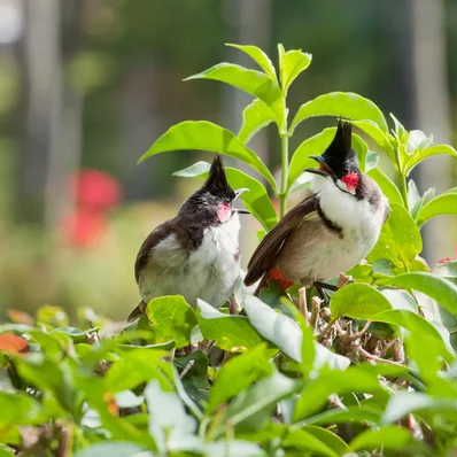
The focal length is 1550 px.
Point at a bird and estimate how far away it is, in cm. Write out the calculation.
Position in the image: (323, 223)
Edges: (256, 292), (359, 170)
Apparent size = √((359 - 256)² + (292 - 170)²) = 160 px
Real size ≈ 13.5 cm
Depth = focal length × real size / apparent size = 1550 × 13.5 / 160 = 130.8 cm
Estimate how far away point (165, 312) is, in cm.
97.7
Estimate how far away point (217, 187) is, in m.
1.447
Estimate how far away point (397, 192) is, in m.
1.127
